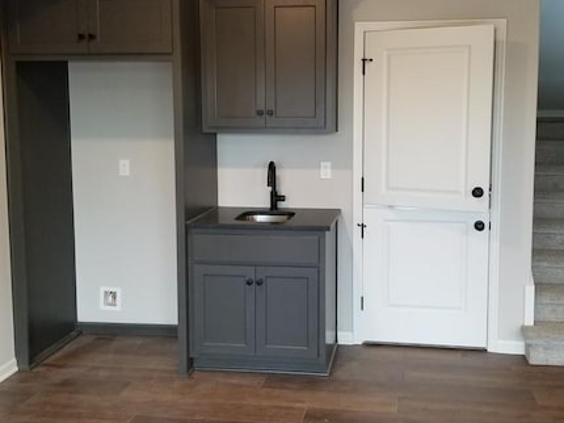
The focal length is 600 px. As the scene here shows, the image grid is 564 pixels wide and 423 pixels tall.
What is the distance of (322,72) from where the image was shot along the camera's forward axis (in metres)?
3.51

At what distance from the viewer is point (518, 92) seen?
3520mm

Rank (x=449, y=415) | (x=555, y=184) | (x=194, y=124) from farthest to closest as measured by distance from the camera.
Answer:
(x=555, y=184), (x=194, y=124), (x=449, y=415)

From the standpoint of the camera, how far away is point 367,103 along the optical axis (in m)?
3.69

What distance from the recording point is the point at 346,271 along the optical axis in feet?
12.9

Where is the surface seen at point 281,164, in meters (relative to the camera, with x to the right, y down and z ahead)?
(0.00, -0.31, 3.94)

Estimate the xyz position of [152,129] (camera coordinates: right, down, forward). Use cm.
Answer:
(-85, -54, 404)

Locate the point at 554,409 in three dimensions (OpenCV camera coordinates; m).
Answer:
(1.41, 1.03, 3.06)

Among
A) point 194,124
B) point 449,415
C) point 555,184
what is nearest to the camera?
point 449,415

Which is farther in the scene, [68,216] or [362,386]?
[68,216]

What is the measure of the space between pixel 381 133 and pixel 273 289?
1152 mm

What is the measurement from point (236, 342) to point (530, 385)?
1700 millimetres

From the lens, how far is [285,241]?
344 centimetres

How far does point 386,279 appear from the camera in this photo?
12.8 feet

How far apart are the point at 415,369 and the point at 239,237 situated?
1318 mm

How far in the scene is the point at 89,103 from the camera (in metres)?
4.08

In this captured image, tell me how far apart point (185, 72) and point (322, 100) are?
0.80 metres

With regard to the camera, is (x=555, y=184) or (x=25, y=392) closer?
(x=25, y=392)

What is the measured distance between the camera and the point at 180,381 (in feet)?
11.7

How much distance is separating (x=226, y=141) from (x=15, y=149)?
1.24 meters

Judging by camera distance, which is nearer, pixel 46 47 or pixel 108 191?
pixel 46 47

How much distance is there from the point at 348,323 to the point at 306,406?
897 millimetres

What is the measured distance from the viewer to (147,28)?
3.35 meters
